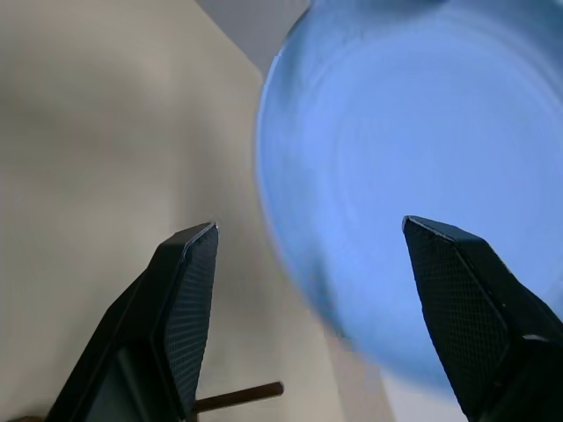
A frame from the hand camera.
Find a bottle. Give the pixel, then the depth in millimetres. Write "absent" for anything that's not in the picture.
absent
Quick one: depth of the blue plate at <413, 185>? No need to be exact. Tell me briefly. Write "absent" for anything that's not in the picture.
Close to 160 mm.
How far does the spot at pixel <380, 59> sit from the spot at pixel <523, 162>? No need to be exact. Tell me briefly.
Estimated: 88 mm.
